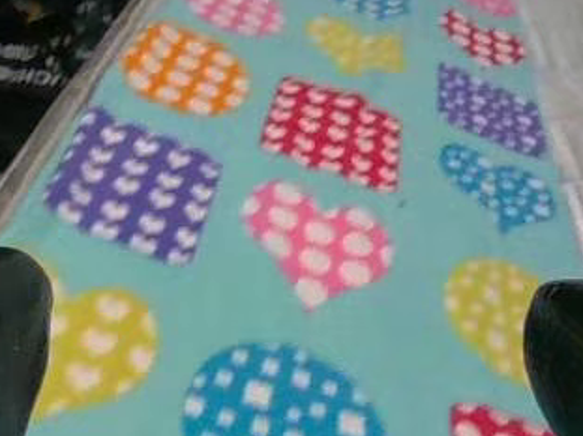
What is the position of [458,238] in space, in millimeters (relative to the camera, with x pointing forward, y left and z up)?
(664, -142, -18)

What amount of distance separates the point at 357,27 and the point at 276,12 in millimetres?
103

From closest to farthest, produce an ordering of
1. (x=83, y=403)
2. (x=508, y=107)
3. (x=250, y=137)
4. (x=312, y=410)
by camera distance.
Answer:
(x=83, y=403) → (x=312, y=410) → (x=250, y=137) → (x=508, y=107)

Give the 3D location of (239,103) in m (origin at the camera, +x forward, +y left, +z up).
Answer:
(0.691, 0.047, 0.102)

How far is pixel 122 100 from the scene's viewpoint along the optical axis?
0.63 m

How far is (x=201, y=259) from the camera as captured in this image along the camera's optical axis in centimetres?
53.2

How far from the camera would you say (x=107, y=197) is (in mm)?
541

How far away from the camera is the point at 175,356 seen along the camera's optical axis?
462 millimetres

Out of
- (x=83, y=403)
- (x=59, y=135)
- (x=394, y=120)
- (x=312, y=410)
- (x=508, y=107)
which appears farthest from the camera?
(x=508, y=107)

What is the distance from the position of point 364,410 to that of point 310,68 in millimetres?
406

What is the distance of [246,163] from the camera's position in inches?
24.92

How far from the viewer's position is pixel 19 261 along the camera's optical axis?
3.68 inches

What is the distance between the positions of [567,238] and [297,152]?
27.2cm

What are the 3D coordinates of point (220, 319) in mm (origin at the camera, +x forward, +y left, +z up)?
(500, 47, -67)

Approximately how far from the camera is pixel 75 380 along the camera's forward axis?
0.42 meters

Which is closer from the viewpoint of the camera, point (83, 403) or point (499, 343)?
point (83, 403)

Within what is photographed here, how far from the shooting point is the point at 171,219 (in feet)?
1.80

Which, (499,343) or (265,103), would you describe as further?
(265,103)

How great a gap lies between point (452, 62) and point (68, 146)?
52.0 centimetres

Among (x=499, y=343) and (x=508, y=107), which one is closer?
(x=499, y=343)

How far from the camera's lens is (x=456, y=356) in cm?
55.6

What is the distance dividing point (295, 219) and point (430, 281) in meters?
0.12

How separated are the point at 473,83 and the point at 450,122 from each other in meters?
0.12
